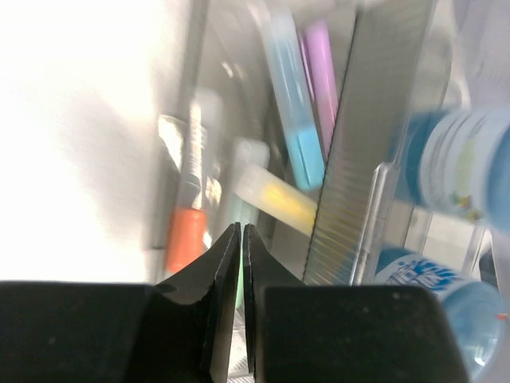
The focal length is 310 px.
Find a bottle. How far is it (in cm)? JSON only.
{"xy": [456, 163], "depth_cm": 15.5}
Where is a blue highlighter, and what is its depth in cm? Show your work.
Pixel: (279, 31)
Edge pixels: (277, 104), (309, 97)
Span in the image = √((309 - 277)² + (104 - 97)²) = 33 px
Actual span ≈ 2.2 cm
Distance from the camera = focal length × actual span / span in the image = 310 × 2.2 / 33 = 20.7 cm
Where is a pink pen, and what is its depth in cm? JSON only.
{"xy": [315, 33], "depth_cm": 21.2}
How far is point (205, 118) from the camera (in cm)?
19.2
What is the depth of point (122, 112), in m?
0.237
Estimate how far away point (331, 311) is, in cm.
3.2
